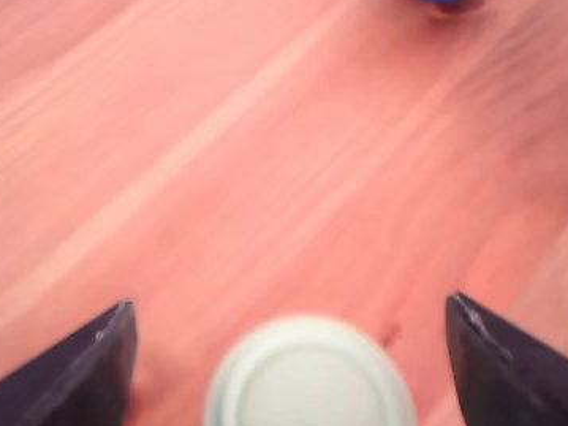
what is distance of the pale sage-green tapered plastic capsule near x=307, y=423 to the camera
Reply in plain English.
The pale sage-green tapered plastic capsule near x=307, y=423 appears at a camera distance of 4.8 in.
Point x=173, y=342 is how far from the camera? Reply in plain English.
The camera is separated from point x=173, y=342 by 6.7 in.
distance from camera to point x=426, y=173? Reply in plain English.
The range from the camera to point x=426, y=173 is 7.7 in.
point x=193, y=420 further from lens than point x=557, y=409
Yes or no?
Yes.
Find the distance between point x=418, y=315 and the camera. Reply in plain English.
The estimated depth of point x=418, y=315 from the camera is 7.0 in.
